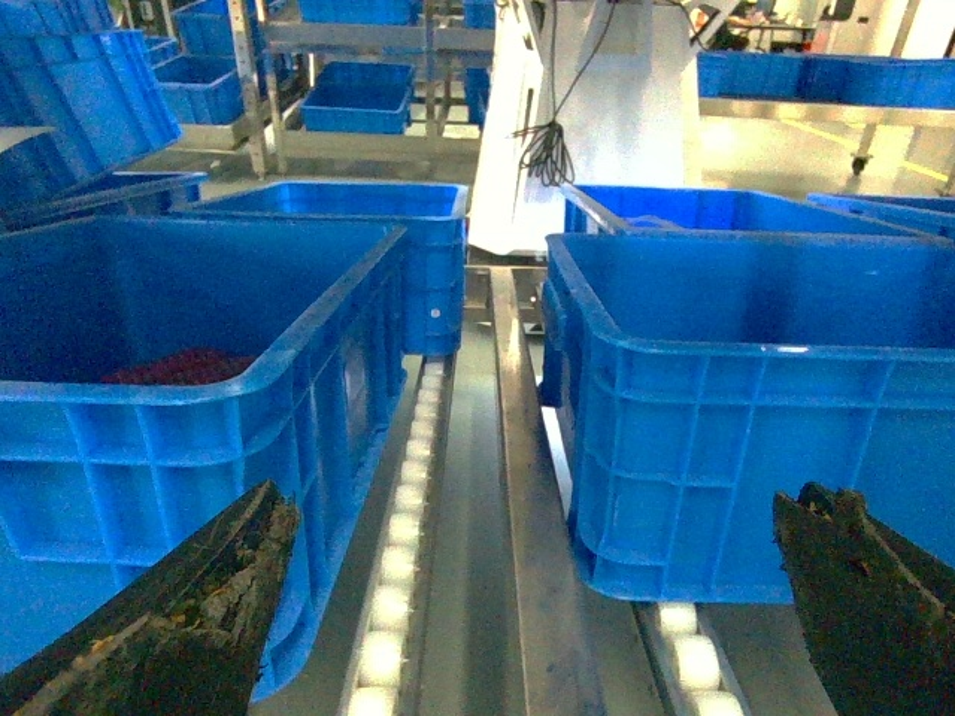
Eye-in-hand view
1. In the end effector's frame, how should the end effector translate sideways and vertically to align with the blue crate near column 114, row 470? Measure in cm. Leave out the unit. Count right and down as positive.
[-15.5, 8.2]
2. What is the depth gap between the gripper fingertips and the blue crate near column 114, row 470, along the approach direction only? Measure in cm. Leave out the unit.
10.7
